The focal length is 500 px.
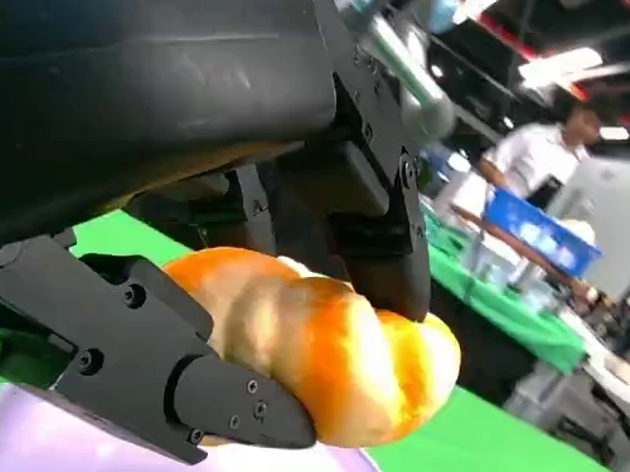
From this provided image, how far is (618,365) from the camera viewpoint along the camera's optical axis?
107.9 cm

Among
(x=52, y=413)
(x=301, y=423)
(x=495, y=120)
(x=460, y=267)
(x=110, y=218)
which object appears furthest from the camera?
(x=495, y=120)

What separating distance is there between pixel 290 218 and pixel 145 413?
0.749 m

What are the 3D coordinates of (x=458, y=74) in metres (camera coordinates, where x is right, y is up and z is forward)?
(1.646, 1.858, 5.712)

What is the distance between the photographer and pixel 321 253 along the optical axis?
84.8 cm

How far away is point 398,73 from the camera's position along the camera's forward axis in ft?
4.767

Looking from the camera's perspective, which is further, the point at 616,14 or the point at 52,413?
the point at 616,14

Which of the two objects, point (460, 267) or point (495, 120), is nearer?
point (460, 267)

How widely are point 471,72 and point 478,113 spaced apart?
0.473m

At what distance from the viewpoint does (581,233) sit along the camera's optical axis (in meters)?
0.974

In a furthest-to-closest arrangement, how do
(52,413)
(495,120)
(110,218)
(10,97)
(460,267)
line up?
(495,120) > (460,267) > (110,218) > (52,413) > (10,97)

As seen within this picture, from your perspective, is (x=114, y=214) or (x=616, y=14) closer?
(x=114, y=214)

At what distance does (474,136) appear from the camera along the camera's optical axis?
5.859m

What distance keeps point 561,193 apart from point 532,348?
2.900 feet

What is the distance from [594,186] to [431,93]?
0.559 m

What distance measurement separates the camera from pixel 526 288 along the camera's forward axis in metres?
0.962

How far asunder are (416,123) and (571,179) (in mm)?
540

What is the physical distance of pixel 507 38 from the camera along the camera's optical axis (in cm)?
547.3

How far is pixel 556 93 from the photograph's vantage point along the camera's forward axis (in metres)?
5.666

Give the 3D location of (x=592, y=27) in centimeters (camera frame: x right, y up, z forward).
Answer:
(271.0, 205.2, 476.0)

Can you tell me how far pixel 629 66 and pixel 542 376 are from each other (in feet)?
16.507

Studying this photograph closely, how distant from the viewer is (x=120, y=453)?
20.7 cm

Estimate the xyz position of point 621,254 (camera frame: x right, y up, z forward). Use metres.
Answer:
(0.751, -0.046, 1.164)
